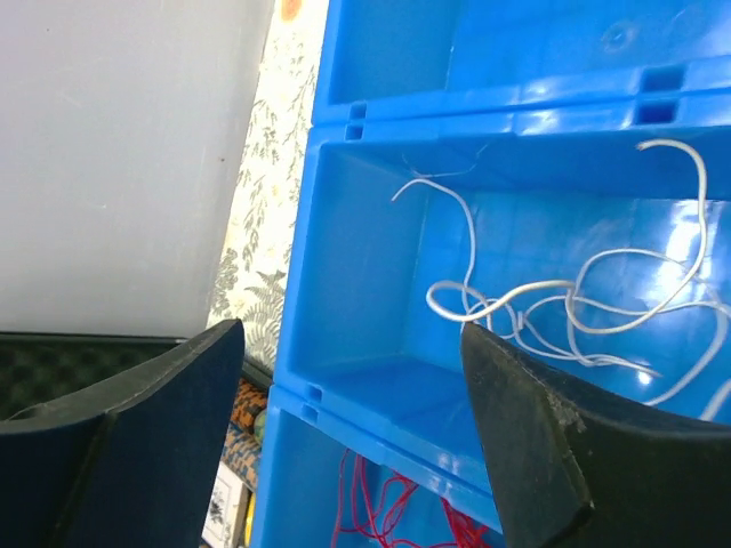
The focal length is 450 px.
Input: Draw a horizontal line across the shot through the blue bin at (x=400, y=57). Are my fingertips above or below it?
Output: The fingertips appear below the blue bin at (x=400, y=57) in the shot.
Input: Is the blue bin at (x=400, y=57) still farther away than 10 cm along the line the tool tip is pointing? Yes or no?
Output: yes
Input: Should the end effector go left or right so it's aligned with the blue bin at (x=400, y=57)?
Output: Right, judging by the image.
